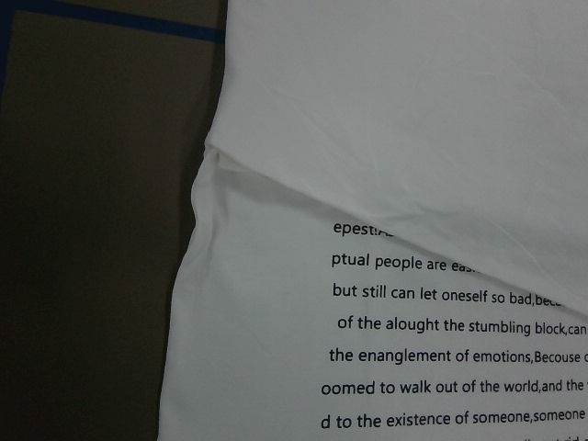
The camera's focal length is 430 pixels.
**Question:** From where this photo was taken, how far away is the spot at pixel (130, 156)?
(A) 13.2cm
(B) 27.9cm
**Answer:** B

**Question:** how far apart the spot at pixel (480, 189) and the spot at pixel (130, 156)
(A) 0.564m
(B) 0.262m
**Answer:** B

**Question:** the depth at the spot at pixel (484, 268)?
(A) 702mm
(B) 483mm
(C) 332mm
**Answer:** C

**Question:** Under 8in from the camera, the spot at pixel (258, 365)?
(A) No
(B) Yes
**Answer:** A

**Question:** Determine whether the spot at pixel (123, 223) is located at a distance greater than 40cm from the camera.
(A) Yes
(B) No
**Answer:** B

